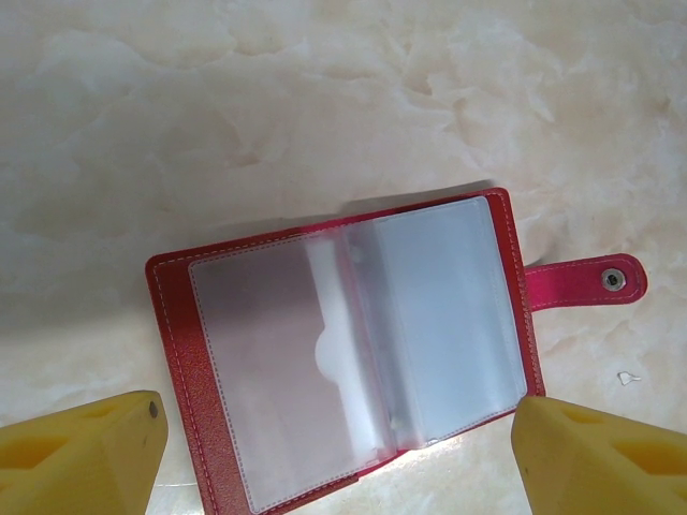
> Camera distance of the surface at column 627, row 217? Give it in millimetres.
It's about 226 millimetres away.
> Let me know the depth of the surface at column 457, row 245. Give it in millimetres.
It's about 182 millimetres away.
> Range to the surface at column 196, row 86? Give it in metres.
Depth: 0.162 metres.
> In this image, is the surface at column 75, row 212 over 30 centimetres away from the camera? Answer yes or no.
no
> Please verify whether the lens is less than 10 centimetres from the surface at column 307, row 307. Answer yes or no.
no
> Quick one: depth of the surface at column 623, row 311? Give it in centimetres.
About 22.3 centimetres from the camera.
